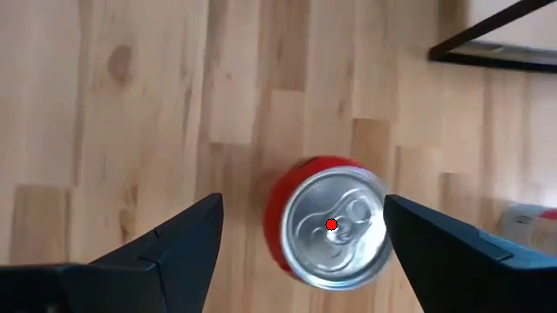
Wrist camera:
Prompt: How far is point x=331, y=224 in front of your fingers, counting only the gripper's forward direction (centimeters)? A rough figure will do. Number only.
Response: 1

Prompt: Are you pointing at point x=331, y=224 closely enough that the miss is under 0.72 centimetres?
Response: Nope.

